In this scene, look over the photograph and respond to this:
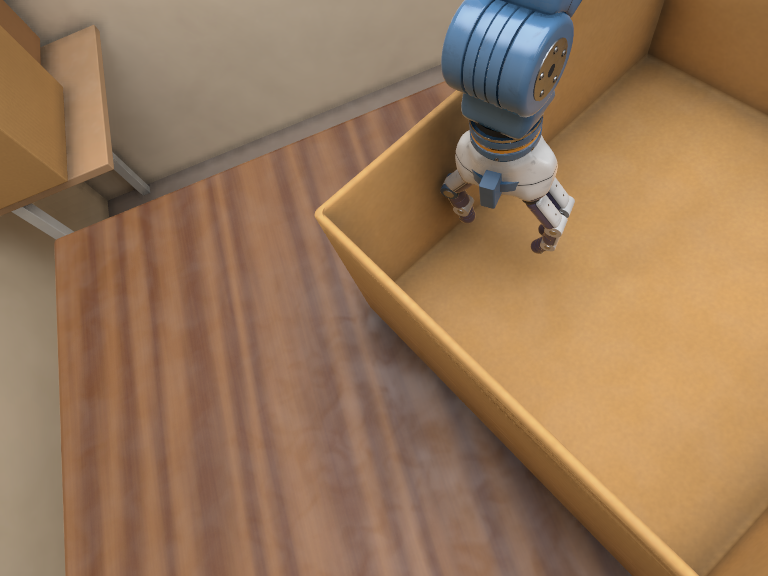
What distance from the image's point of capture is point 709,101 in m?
0.657

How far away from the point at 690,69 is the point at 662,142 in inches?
4.46

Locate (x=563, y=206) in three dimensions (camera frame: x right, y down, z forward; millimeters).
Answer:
(176, -80, 507)

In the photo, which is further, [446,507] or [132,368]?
[132,368]

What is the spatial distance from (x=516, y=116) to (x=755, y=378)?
14.85 inches

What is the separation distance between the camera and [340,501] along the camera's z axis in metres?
0.564

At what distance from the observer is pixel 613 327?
570mm

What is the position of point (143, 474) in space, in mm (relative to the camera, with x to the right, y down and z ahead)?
(-289, 224, 621)

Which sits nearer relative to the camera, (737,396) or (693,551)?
(693,551)

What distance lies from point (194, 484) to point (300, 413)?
0.483ft

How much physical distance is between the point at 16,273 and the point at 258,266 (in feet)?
3.060

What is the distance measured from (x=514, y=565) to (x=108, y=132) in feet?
3.838

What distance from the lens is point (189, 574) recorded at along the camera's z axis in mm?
565

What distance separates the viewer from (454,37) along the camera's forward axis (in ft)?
1.151

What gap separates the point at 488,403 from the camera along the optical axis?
42.1 cm

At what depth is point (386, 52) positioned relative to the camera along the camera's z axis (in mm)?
1675

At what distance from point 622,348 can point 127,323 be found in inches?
24.86

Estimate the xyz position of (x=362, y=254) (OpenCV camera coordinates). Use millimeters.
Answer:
(-18, -28, 427)

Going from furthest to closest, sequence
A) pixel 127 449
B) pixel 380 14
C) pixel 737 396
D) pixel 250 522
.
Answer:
pixel 380 14
pixel 127 449
pixel 250 522
pixel 737 396

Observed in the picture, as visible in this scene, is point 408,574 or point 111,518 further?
point 111,518

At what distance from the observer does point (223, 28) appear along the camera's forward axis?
1437mm

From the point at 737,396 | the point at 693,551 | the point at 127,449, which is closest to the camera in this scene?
the point at 693,551

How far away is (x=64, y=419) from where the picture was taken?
2.206 ft
